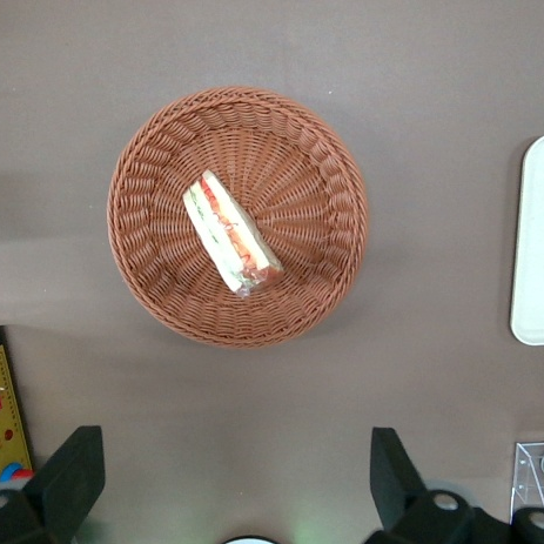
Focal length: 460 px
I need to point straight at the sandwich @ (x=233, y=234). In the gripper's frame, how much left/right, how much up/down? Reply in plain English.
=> It's 2.9 cm left and 5.5 cm up.
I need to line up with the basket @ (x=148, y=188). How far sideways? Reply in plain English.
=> Around 13.5 cm left.
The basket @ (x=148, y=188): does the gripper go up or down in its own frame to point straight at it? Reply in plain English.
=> It's up.
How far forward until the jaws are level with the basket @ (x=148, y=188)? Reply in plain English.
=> The basket @ (x=148, y=188) is 39.9 cm ahead.
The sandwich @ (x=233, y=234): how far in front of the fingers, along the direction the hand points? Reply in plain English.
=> Around 32.8 cm to go.
